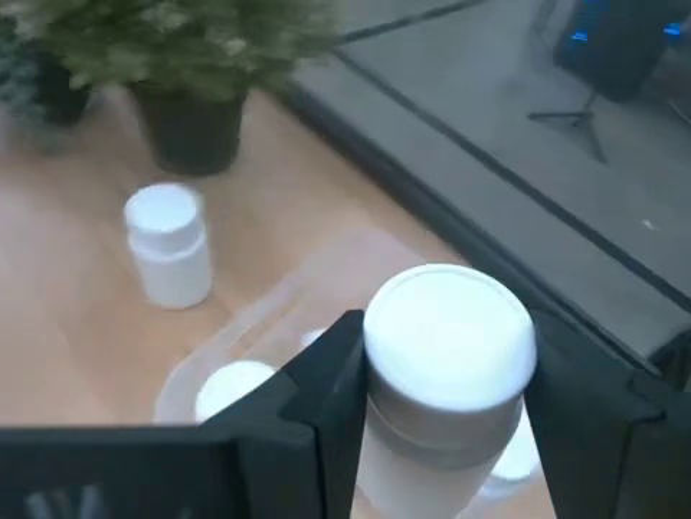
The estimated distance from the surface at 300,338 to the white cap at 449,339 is 8.4 inches.
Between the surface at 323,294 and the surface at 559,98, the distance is 93.2 inches.
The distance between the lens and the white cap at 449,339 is 3.7 inches.
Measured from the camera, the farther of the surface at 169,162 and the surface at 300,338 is the surface at 169,162.
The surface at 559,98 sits 88.6 inches from the camera.
